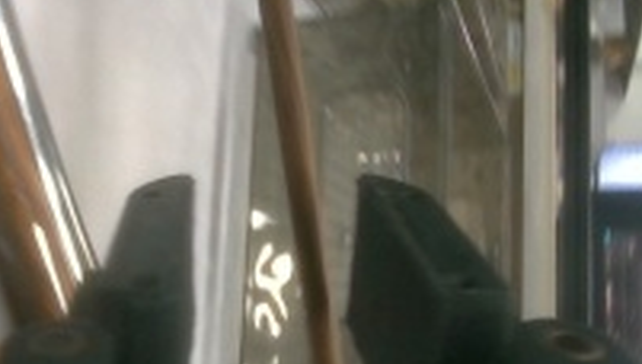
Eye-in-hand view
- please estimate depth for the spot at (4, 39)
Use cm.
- ~14.7 centimeters
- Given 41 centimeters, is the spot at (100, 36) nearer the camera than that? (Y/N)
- Y
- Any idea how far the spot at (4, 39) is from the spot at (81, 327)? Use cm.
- ~10.1 centimeters
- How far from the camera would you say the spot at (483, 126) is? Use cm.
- ~43.5 centimeters
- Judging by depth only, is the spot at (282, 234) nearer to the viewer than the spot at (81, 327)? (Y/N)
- N
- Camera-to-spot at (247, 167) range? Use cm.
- ~26.8 centimeters
